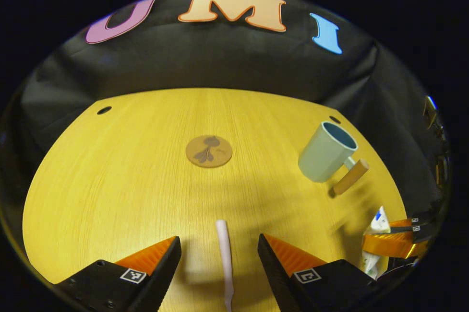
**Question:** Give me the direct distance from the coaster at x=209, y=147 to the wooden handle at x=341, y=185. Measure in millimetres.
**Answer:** 232mm.

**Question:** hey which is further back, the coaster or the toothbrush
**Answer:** The coaster.

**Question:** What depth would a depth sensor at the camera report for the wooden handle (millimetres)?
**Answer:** 183mm.

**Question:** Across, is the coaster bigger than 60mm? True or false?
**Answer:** True.

